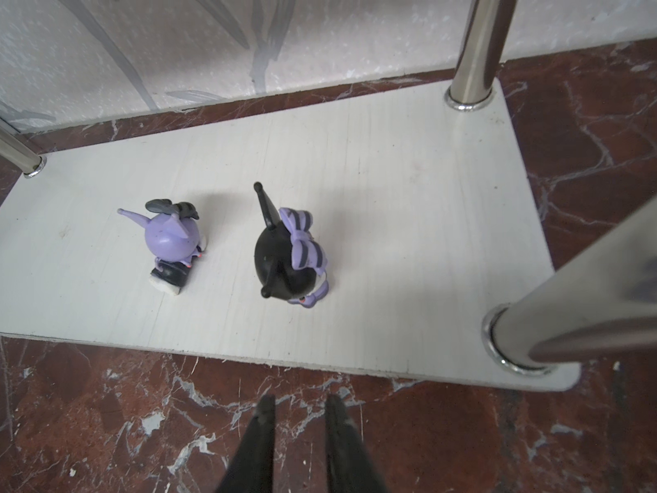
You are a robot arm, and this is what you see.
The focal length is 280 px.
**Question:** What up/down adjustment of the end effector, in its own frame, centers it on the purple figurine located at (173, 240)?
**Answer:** up by 1.2 centimetres

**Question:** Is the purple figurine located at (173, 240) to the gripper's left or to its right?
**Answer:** left

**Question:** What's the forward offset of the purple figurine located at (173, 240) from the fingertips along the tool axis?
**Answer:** 10.0 centimetres

